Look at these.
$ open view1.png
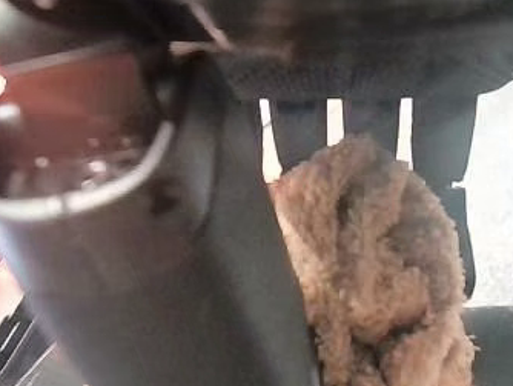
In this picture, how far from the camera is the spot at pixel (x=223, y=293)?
0.063 meters
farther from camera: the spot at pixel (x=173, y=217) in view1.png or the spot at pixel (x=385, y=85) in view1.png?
The spot at pixel (x=385, y=85) in view1.png
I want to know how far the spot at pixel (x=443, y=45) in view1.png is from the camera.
0.060 meters
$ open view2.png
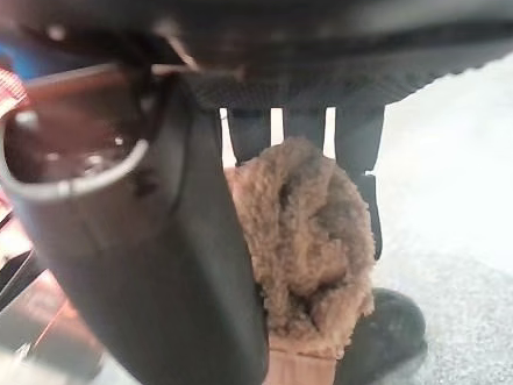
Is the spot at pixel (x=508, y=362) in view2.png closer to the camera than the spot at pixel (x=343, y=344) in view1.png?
No
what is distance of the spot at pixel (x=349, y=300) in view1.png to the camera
0.078 meters
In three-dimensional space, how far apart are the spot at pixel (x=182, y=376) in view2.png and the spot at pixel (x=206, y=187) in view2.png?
0.045 meters
